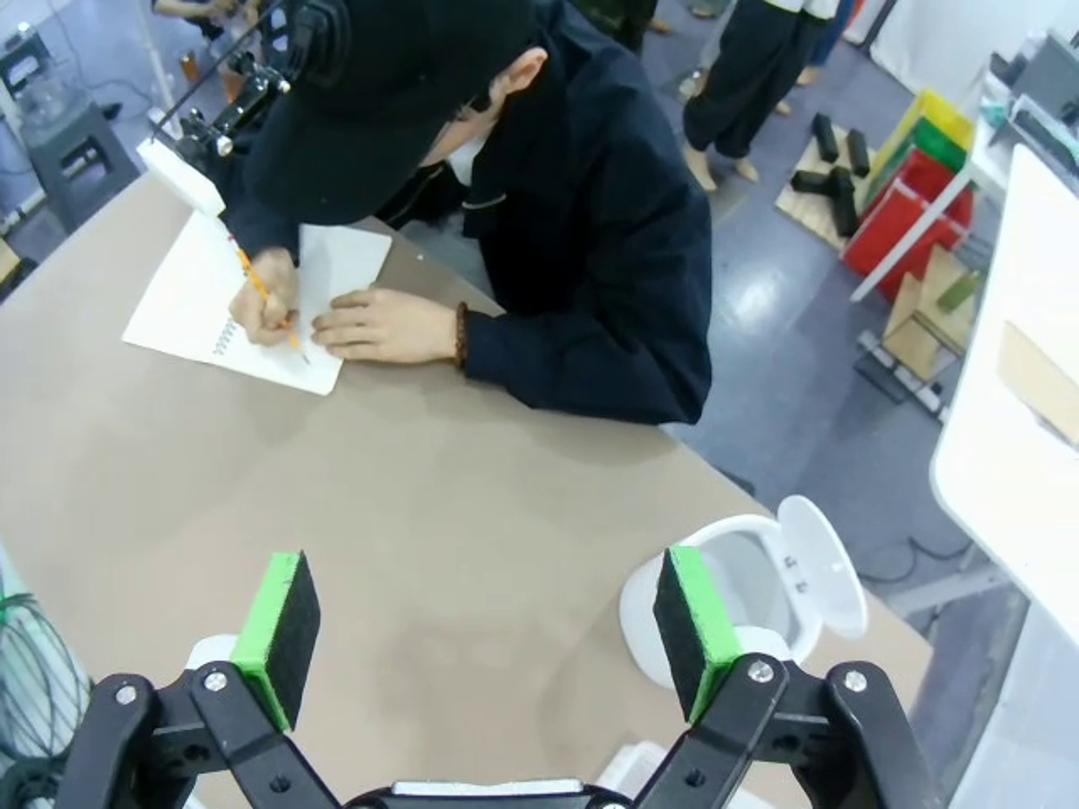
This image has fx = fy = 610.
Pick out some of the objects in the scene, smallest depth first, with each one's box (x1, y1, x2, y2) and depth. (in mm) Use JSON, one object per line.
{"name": "white trash bin", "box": [619, 496, 868, 689], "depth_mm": 465}
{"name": "white paper sheet", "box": [123, 212, 391, 396], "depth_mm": 620}
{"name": "white table", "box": [888, 147, 1079, 644], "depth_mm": 693}
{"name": "white table", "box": [850, 116, 1012, 302], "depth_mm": 1221}
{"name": "gray plastic stool", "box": [24, 103, 138, 233], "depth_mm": 1374}
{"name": "red box", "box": [841, 150, 974, 300], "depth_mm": 1737}
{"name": "yellow box", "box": [870, 89, 974, 182], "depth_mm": 1816}

